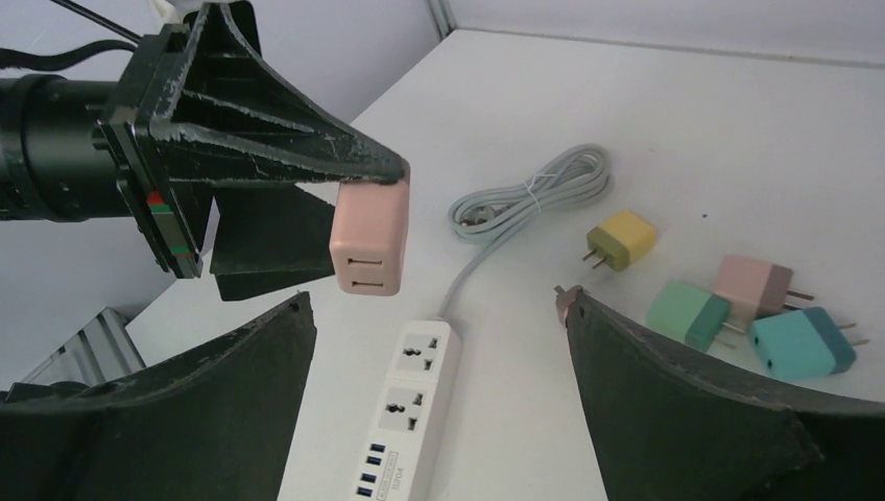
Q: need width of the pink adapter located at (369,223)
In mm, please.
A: 27 mm
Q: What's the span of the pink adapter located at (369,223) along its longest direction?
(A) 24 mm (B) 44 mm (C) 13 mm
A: (B) 44 mm
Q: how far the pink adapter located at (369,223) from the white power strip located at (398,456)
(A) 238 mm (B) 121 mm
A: (A) 238 mm
